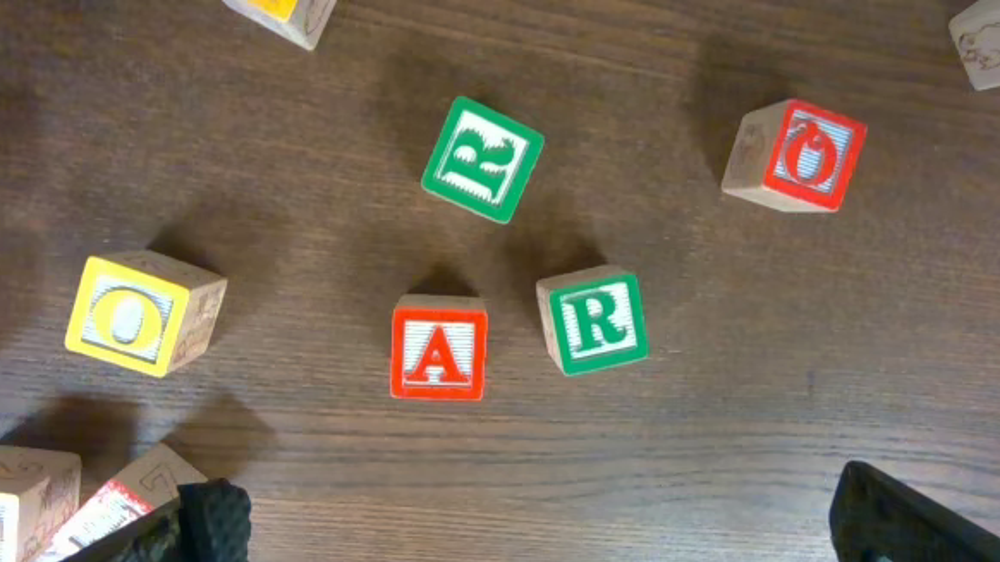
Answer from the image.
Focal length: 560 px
To avoid the cube located at (x=799, y=143), does the gripper go right or left?
left
Determine whether the block located at (x=150, y=298) must be displaced right or left in the image frame to align with the gripper.
right
On screen, must the cube located at (x=799, y=143) move down or up to reach the block located at (x=150, y=298)?
down
gripper goes 5 cm forward, fingertips past the cube located at (x=799, y=143)? (yes/no)
no
